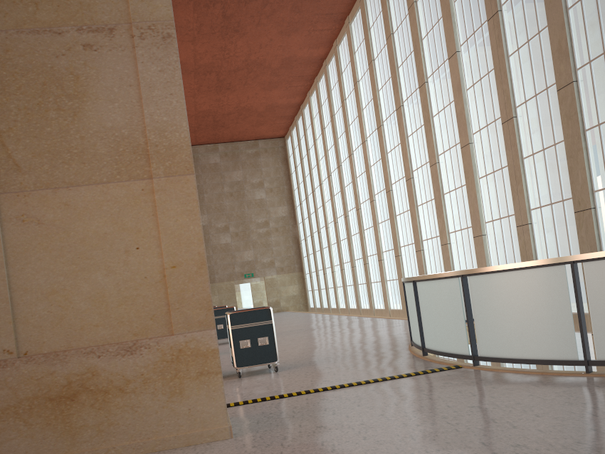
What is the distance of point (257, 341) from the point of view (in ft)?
47.3

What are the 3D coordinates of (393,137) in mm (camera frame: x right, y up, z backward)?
(4689, 4545, -32666)

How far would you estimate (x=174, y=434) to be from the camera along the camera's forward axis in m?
8.01

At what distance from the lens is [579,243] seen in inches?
698

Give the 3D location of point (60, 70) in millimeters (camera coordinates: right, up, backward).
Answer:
(-3114, 2005, -8382)

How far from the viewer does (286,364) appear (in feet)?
51.5

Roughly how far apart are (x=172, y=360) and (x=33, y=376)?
170 centimetres

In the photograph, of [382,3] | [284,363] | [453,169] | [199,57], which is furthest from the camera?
[199,57]

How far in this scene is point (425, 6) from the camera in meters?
27.1

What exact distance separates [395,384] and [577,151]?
1038cm

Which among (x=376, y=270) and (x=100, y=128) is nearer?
(x=100, y=128)

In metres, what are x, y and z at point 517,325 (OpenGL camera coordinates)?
(3.50, -1.60, -10.09)

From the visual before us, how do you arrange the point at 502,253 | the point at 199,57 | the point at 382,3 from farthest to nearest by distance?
the point at 199,57
the point at 382,3
the point at 502,253

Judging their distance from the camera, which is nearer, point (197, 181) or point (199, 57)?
point (199, 57)

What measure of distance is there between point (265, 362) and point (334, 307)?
1457 inches

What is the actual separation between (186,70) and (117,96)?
118 feet

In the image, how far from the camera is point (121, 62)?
8.52 metres

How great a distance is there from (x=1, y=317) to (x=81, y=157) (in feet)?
7.38

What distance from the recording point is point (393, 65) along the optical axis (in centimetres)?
3114

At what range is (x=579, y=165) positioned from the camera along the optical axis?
17.4 metres

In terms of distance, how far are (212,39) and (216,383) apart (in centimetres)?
3349

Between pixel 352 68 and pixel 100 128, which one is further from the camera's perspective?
pixel 352 68

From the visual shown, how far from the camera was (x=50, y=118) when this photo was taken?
8284 mm
